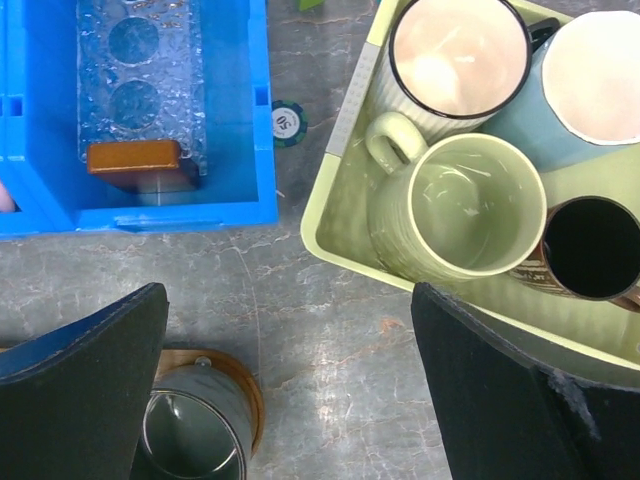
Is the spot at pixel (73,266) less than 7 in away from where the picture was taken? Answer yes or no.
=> No
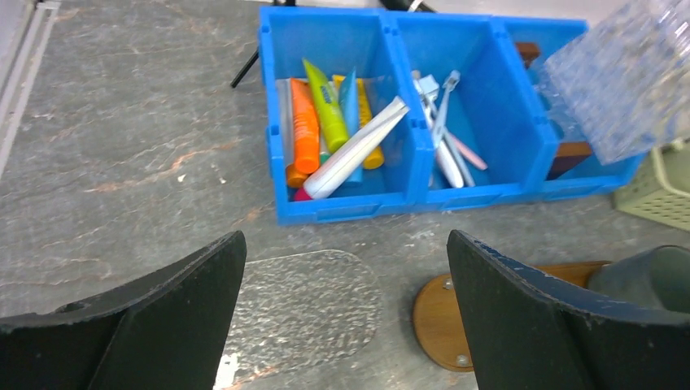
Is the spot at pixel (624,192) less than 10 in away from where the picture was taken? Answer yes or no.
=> No
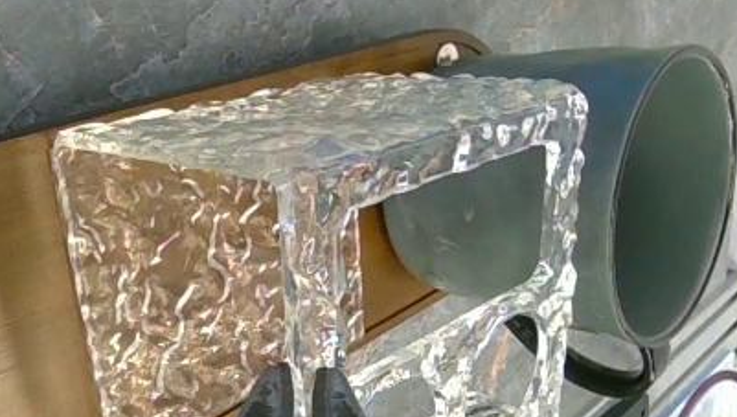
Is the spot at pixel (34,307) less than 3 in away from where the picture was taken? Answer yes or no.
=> No
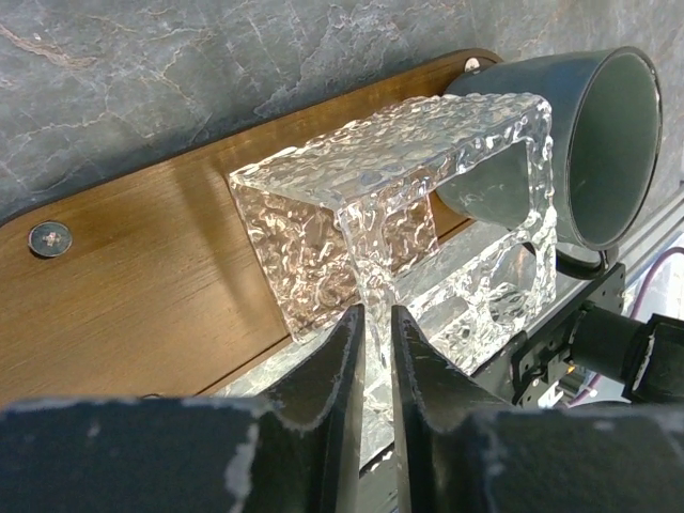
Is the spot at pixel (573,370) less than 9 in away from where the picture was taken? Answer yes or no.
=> No
